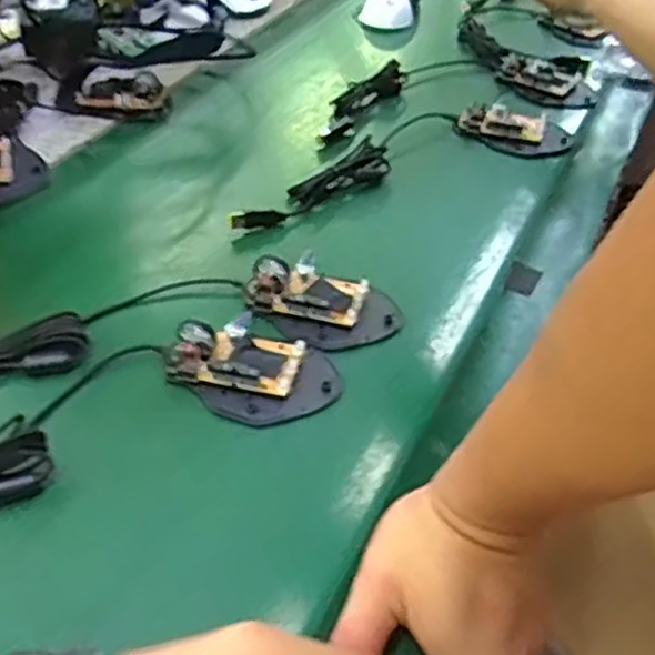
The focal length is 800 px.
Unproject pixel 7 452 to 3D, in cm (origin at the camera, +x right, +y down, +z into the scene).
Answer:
(-17.0, 6.6, 42.9)

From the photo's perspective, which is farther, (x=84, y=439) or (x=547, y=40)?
(x=547, y=40)

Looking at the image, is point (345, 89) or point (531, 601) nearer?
point (531, 601)

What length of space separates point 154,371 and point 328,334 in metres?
0.116

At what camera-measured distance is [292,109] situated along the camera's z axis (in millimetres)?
796

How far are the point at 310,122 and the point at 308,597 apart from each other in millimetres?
479

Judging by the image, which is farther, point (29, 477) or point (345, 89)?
point (345, 89)

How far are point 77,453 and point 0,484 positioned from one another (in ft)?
0.150

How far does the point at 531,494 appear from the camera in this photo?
1.108 feet

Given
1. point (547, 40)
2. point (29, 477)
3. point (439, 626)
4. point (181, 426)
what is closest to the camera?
point (439, 626)

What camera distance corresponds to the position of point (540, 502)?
33.9 centimetres

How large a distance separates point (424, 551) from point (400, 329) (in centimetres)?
20.0

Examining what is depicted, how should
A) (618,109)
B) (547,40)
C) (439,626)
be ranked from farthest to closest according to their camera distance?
(547,40) > (618,109) > (439,626)

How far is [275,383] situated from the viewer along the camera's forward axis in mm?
488

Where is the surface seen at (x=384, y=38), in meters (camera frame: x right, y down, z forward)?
(0.067, -0.340, 0.943)

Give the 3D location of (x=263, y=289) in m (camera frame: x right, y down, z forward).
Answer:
(-0.044, -0.026, 0.555)

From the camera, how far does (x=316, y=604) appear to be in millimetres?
440

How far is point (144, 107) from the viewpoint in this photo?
768mm

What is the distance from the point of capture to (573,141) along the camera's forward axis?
0.746m

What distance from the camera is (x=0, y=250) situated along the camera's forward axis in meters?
0.613

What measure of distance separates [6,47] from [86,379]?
1.597 feet

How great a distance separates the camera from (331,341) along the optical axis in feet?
1.749

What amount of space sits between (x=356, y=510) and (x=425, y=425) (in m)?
0.063
